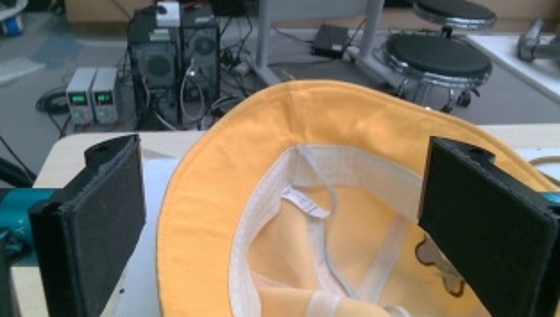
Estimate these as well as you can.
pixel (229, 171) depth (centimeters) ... 22.4
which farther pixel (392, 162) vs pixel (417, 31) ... pixel (417, 31)
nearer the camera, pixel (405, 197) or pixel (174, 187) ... pixel (174, 187)
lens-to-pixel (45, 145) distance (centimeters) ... 136.4
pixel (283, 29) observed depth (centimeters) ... 253.0
